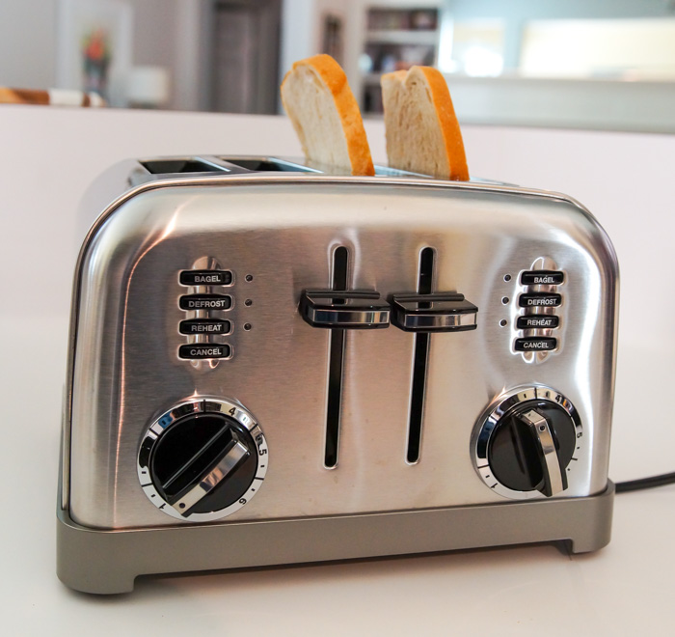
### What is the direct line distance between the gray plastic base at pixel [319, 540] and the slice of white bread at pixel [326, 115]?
25.5 cm

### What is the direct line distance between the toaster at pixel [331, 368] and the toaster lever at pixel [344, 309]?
4.1 cm

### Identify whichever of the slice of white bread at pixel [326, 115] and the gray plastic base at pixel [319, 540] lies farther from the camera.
the slice of white bread

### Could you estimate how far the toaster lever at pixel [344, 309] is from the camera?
49.6 cm

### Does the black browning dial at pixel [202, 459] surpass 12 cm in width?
no

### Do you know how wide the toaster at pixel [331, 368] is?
26.2 cm

